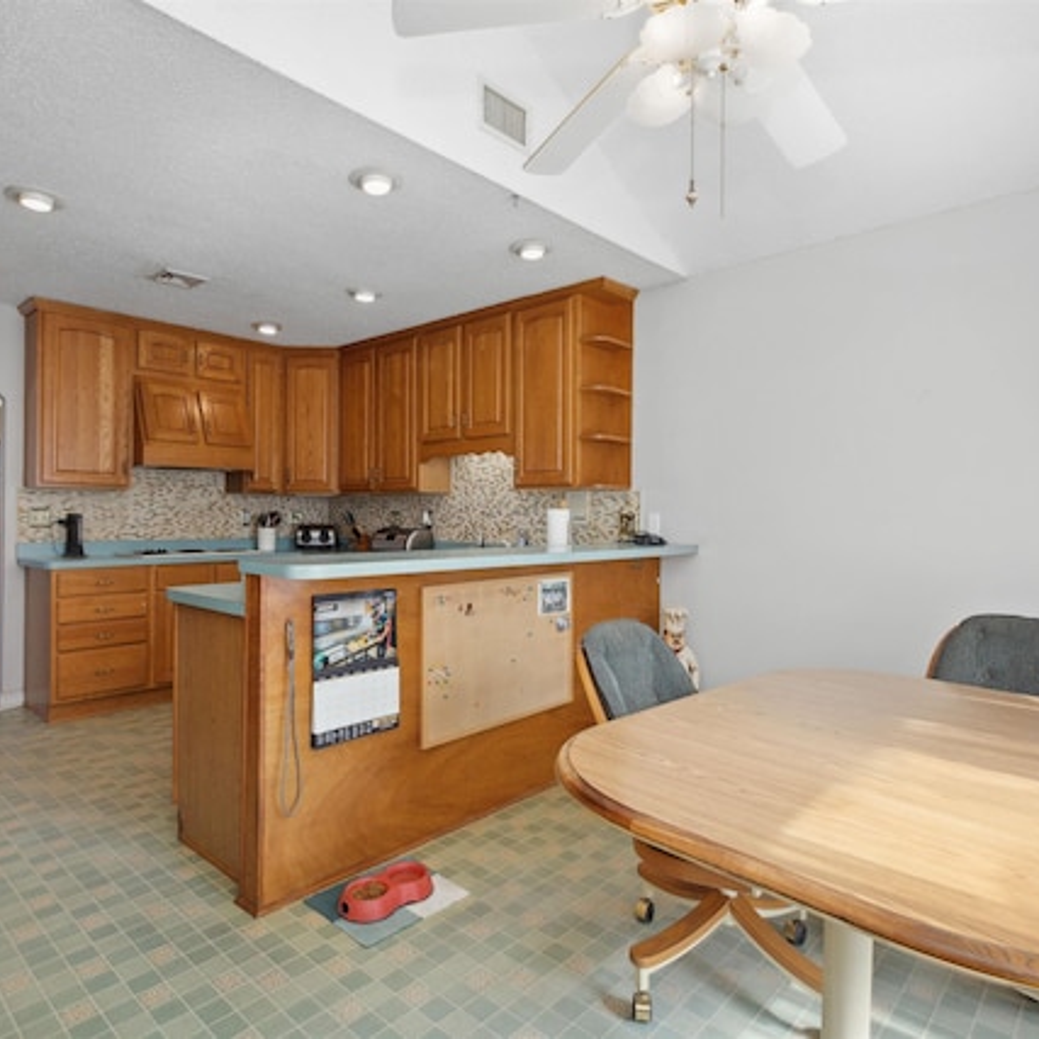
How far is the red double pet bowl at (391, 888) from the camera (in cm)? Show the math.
Opposite edges: (339, 913), (431, 873)
Actual size ≈ 31.2 cm
Size in the image = √((431 − 339)² + (913 − 873)²) = 100 px
Focal length ≈ 690 px
Distance from the camera = focal length × actual size ÷ size in the image = 690 × 31.2 ÷ 100 = 215.3 cm
